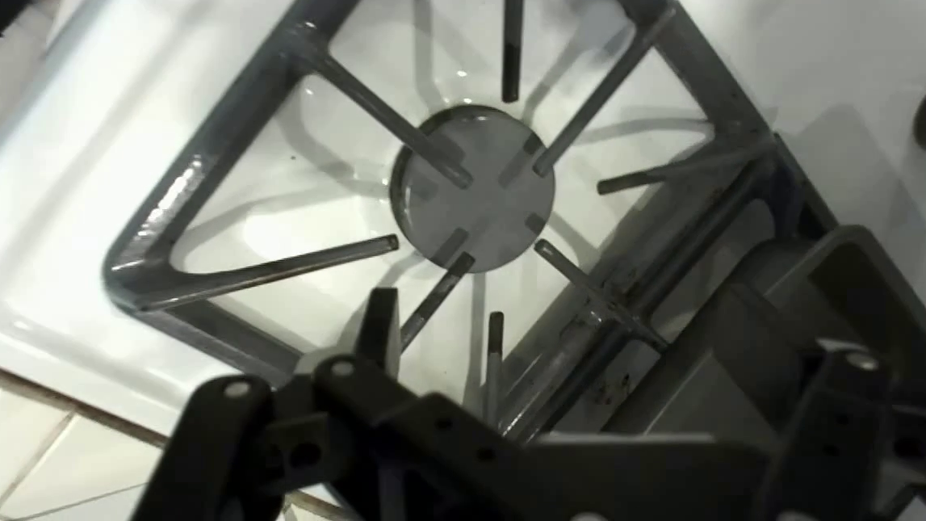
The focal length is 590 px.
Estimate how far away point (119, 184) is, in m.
0.233
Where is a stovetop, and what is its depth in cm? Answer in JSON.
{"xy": [444, 132], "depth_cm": 27.3}
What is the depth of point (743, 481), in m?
0.086
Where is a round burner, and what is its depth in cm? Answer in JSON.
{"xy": [483, 220], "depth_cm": 29.2}
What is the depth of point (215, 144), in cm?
23.6
